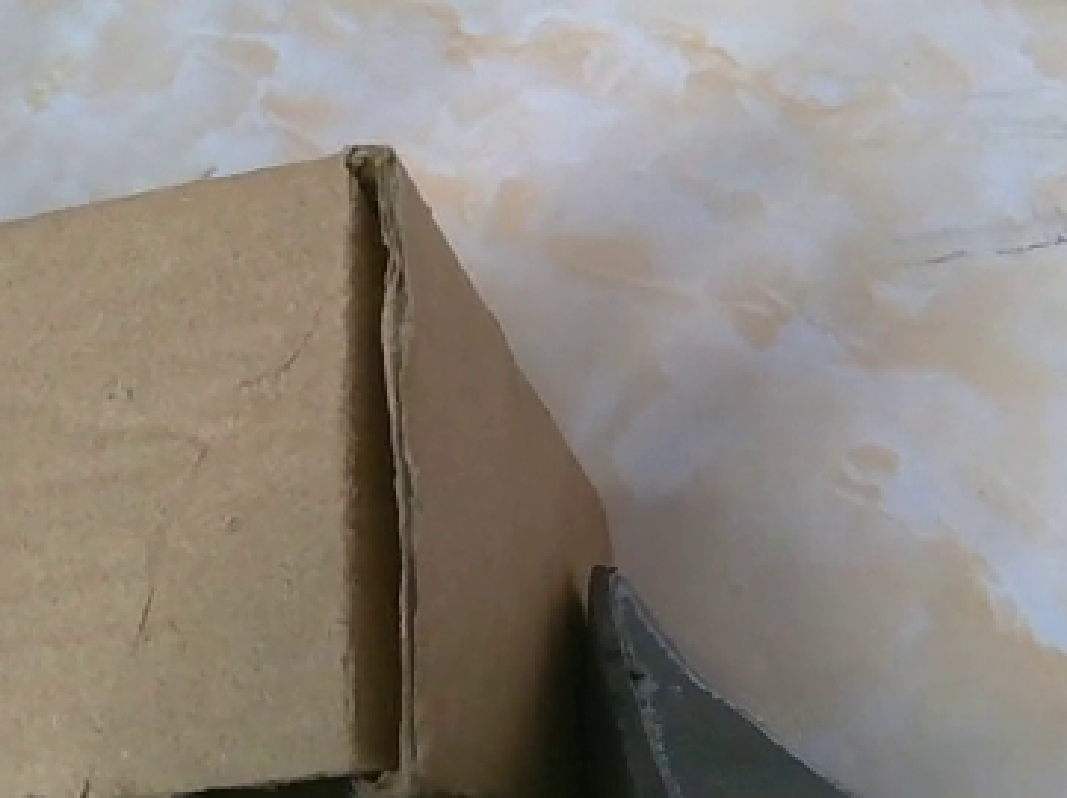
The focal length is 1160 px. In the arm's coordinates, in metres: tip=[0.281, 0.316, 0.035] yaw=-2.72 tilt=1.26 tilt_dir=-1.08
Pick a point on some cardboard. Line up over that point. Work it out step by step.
Cardboard: at (178, 489)
Going straight down, the gripper lands at: (532, 604)
Gap right in the image ≈ -0.012 m
Gap up in the image ≈ -0.007 m, ignoring height (the point only appears above the landing spot because of the viewpoint)
Image right, in the arm's axes = (cos(yaw), sin(yaw)) = (cos(-2.72), sin(-2.72)) = (-0.912, -0.409)
Image up, in the arm's axes = (-sin(yaw), cos(yaw)) = (0.409, -0.912)
Move = gap right × image right + gap up × image up = -0.012 × (-0.912, -0.409) + (-0.007) × (0.409, -0.912) = (0.008, 0.011) m
Target = tip + move = (0.281, 0.316) + (0.008, 0.011) = (0.289, 0.327) m
Length of the move = √(0.008² + 0.011²) = 0.014 m
Lined up already (within 0.02 m)? 0.014 < 0.02, so yes
